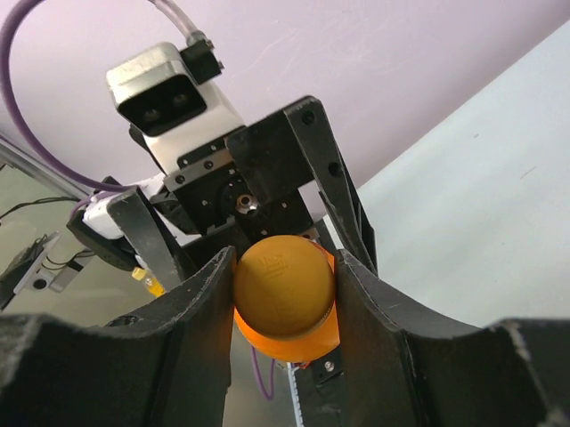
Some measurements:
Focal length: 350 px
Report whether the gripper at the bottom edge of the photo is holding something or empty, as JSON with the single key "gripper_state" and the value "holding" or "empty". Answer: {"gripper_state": "holding"}
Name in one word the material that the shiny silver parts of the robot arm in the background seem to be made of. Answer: metal
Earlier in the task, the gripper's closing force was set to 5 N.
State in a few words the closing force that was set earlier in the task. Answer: 5 N
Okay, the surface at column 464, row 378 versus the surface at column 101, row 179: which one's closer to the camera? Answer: The surface at column 464, row 378, I think.
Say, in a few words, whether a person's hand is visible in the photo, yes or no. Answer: No, no hand is visible.
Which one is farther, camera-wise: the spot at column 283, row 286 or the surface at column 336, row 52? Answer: The surface at column 336, row 52 is deeper.
